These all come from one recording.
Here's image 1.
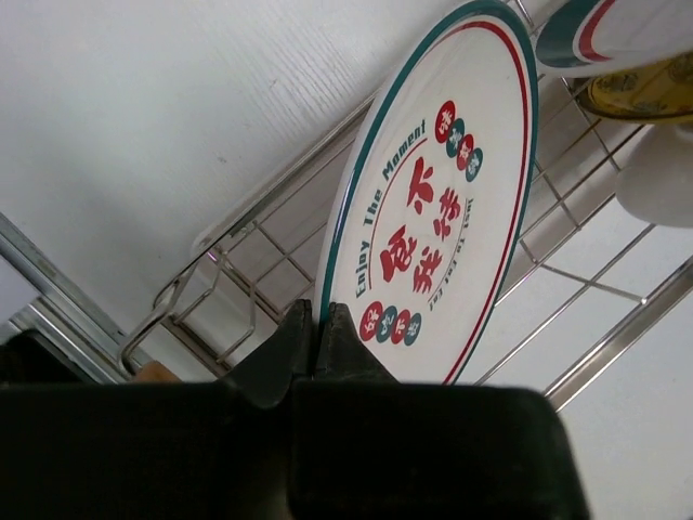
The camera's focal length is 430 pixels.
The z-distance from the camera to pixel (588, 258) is 368 mm.
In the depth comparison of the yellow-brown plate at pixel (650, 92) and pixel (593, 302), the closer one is the yellow-brown plate at pixel (650, 92).
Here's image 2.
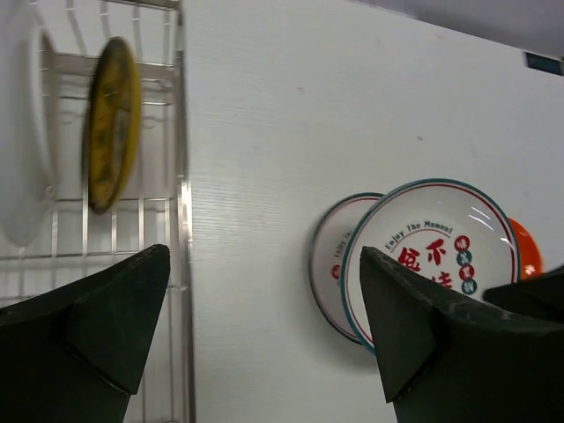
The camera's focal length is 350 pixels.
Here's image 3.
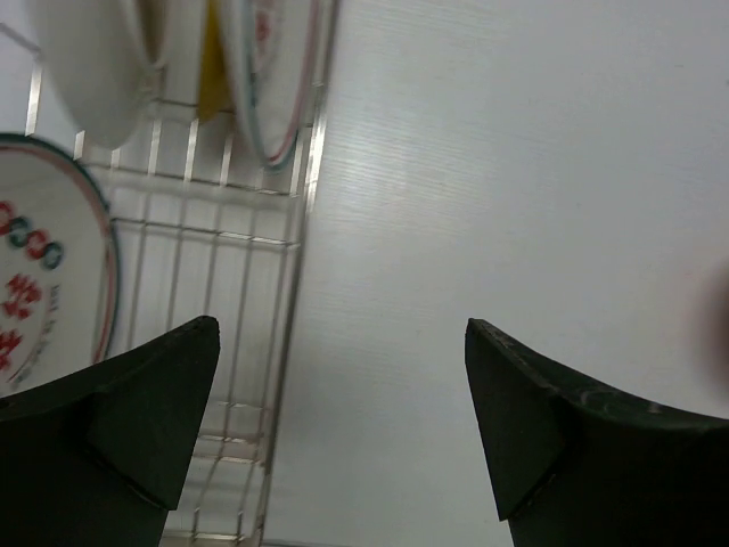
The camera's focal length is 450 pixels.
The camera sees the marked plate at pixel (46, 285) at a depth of 281 mm.
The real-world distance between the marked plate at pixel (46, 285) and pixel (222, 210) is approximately 132 mm.
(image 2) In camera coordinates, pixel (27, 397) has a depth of 69 mm.
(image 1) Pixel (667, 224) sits 221 mm from the camera.
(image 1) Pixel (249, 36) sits 280 mm from the camera.
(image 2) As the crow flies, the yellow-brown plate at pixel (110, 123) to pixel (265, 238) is 213 mm.
